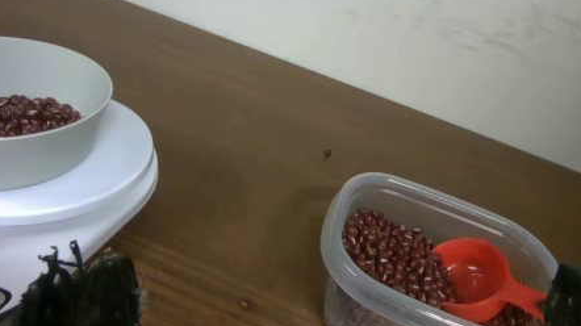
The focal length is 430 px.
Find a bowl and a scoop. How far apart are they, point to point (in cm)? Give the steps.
Bowl: at (0, 66), depth ≈ 29.4 cm
Scoop: at (488, 288), depth ≈ 28.5 cm
Gap in the image plane ≈ 36.8 cm
Depth gap = 29.4 − 28.5 = 0.9 cm
Distance = √(gap in the image plane² + depth gap²) = √(36.8² + 0.9²) = 36.8 cm
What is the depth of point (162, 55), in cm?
52.5
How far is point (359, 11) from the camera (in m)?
0.587
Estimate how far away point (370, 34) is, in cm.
59.8
